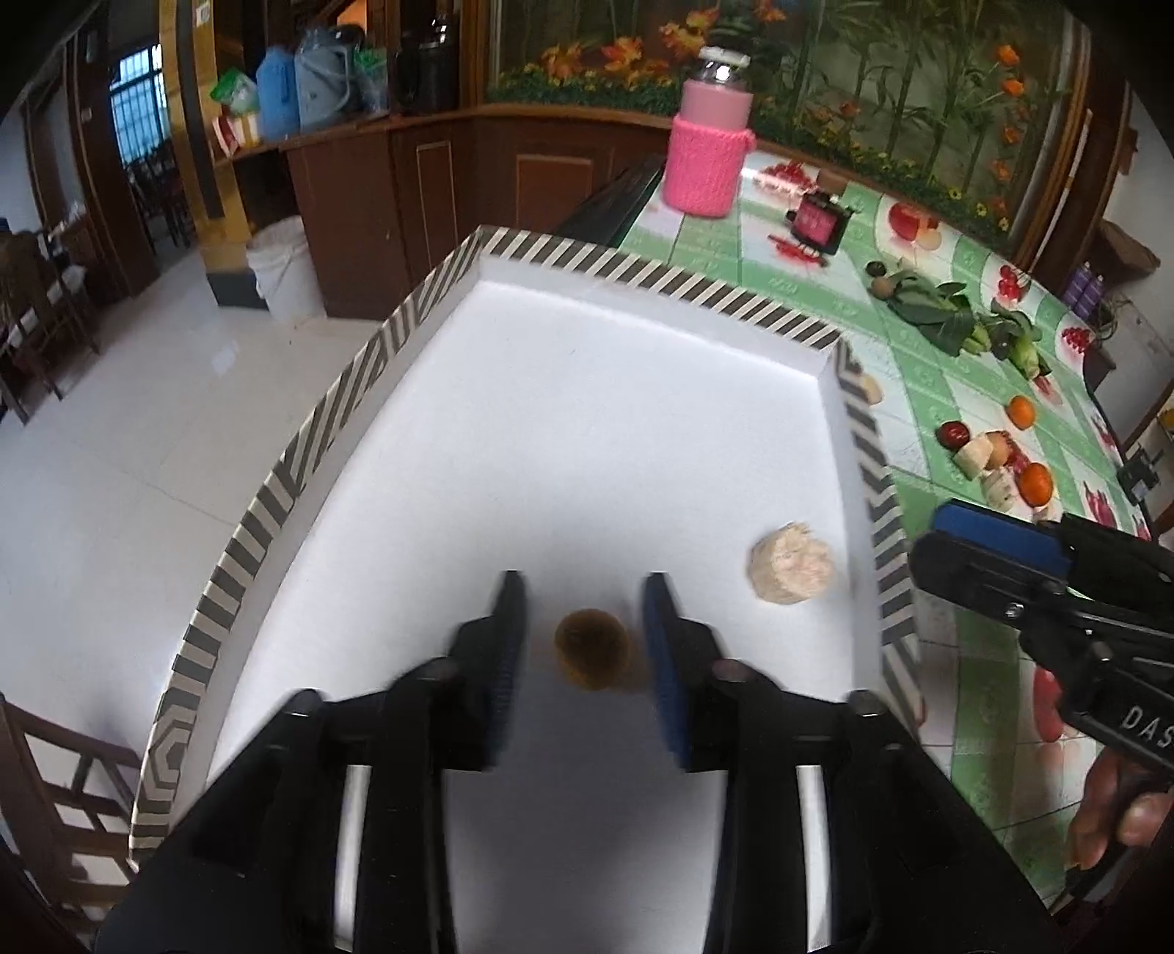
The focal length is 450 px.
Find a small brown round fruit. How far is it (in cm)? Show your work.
Position in the image: (591, 648)
Edge pixels: (556, 655), (630, 643)
Size in the image = √((630 - 556)² + (655 - 643)²) = 75 px
Real size ≈ 2.3 cm
Distance = focal length · real size / size in the image = 450 · 2.3 / 75 = 13.8 cm
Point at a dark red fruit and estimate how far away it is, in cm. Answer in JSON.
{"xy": [954, 435], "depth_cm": 22.2}
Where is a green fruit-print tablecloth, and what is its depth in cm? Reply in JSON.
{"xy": [947, 382], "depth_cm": 27.8}
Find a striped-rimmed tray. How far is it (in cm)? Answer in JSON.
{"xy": [661, 276], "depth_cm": 23.0}
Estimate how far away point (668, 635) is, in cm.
9.3
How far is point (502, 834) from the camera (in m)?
0.10
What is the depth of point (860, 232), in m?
0.45
